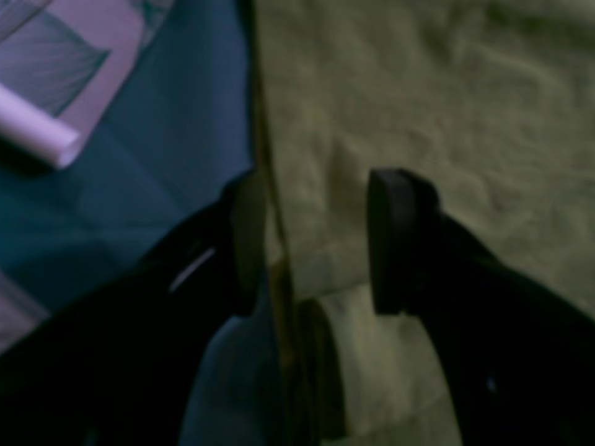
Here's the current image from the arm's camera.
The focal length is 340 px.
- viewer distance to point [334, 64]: 16 centimetres
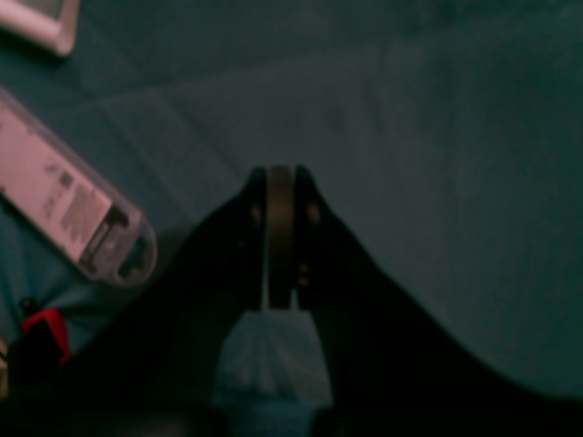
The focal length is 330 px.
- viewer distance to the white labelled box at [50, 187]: 18 centimetres
